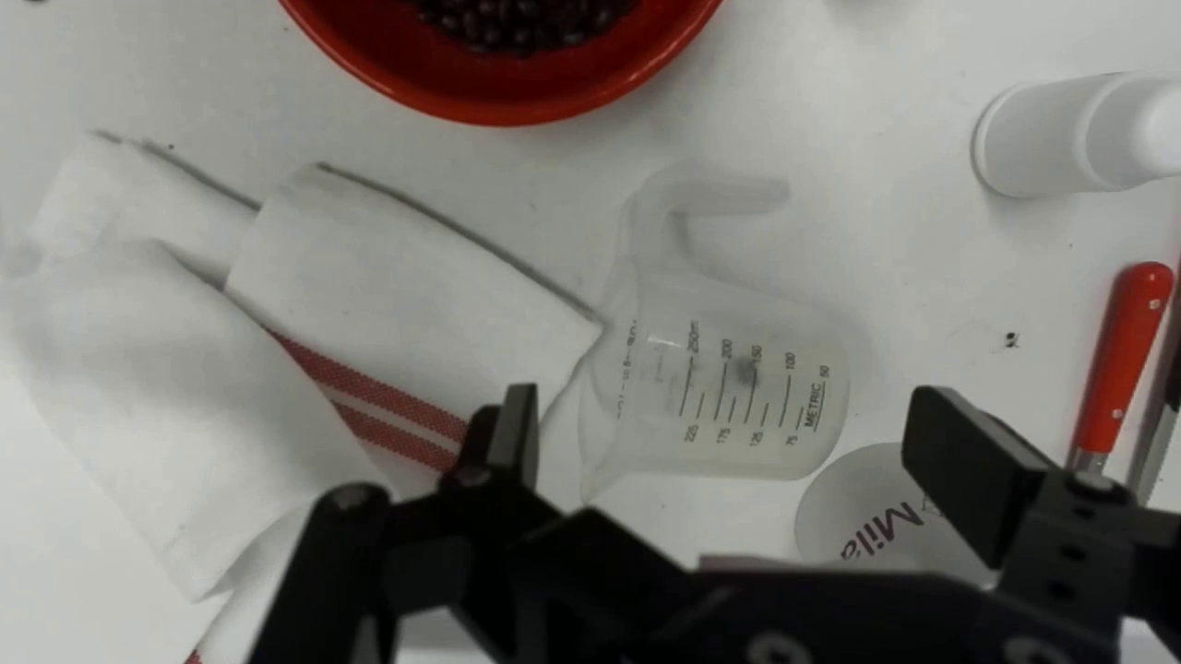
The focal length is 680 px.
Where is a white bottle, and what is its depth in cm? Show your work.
Position in the image: (1080, 135)
Edges: (1074, 79), (1082, 190)
Apparent span = sqrt((1082 - 1074)^2 + (190 - 79)^2) = 111 px
Real span: about 3.9 cm
Depth = focal length * real span / apparent span = 680 * 3.9 / 111 = 23.9 cm
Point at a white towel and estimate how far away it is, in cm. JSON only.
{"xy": [195, 422], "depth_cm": 21.9}
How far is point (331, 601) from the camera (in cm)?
8.7
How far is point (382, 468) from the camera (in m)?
0.282
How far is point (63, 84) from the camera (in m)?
0.260
